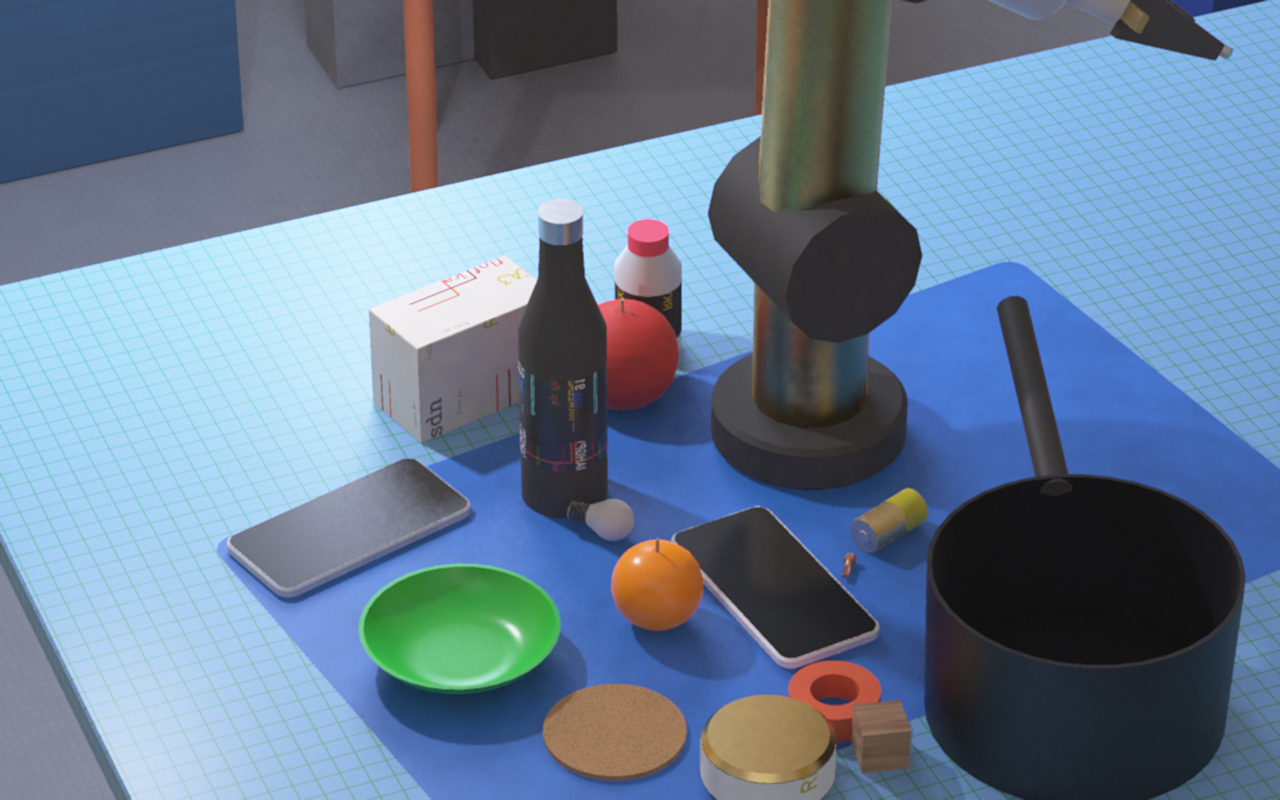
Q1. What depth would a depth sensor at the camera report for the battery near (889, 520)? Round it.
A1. 278cm.

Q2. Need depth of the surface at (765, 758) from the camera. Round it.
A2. 256cm.

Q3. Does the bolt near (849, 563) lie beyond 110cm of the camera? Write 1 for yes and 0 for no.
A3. 1

